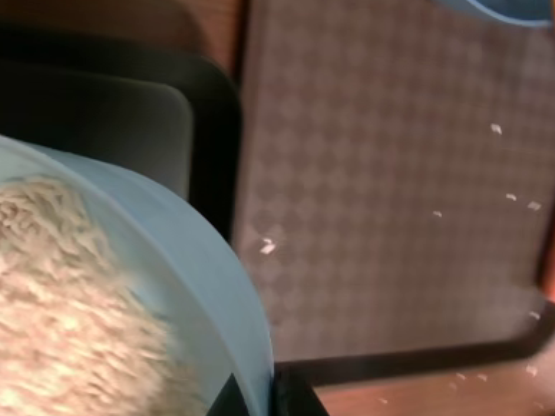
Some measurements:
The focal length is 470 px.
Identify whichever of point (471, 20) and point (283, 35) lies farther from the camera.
point (471, 20)
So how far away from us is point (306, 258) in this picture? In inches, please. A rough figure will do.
11 inches
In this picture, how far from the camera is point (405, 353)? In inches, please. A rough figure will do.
12 inches
